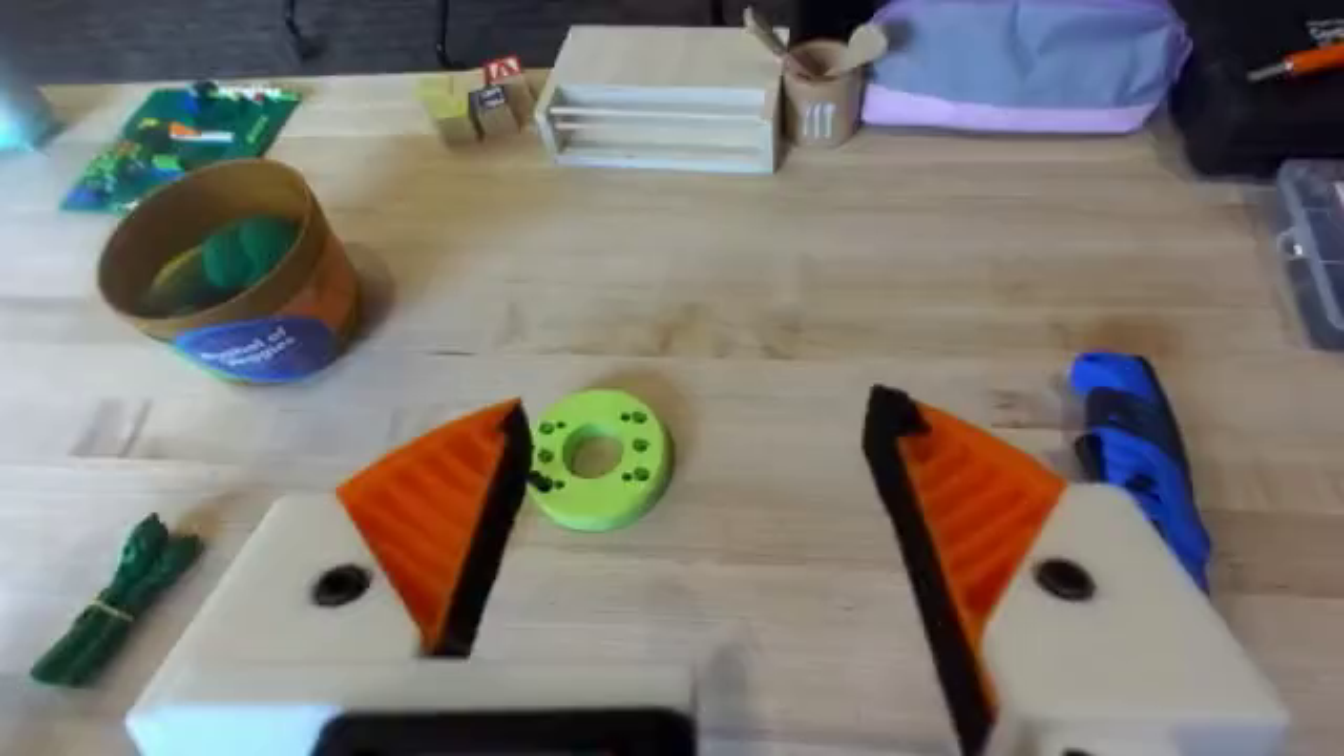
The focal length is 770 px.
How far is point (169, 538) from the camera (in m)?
0.467
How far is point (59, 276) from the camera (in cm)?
62.8
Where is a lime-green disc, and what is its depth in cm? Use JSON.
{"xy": [595, 505], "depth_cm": 44.1}
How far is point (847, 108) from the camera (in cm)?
58.3
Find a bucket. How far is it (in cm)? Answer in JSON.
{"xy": [267, 334], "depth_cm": 48.5}
